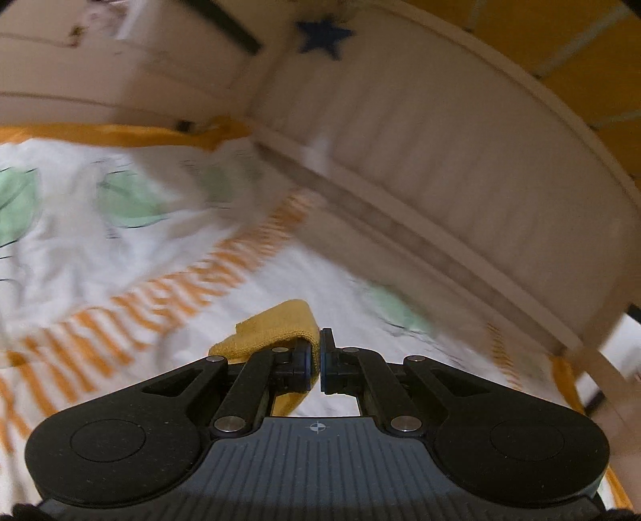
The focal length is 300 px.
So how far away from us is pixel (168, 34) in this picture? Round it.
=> 21 inches.
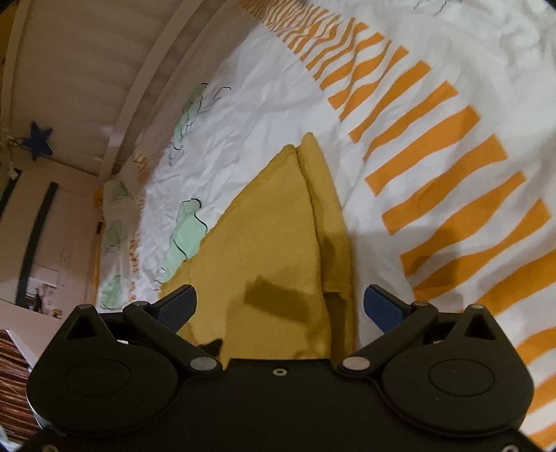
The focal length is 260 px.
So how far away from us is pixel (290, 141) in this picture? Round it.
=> 11 inches.
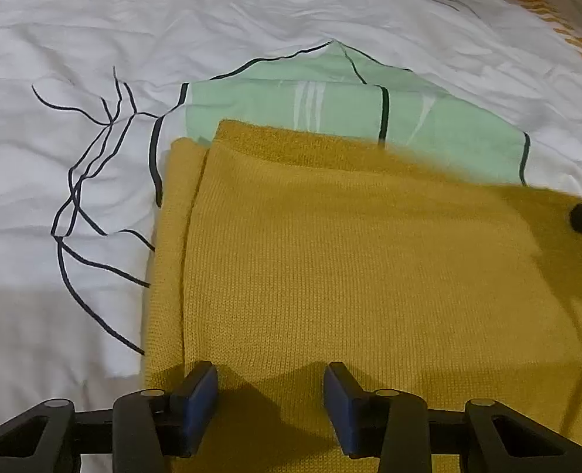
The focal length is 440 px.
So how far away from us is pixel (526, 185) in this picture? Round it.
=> 10 inches.
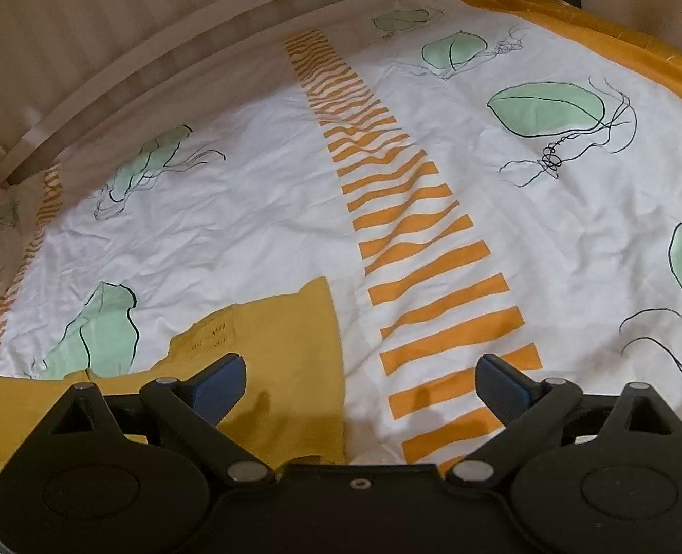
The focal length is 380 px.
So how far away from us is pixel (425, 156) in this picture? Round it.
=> 14 inches.
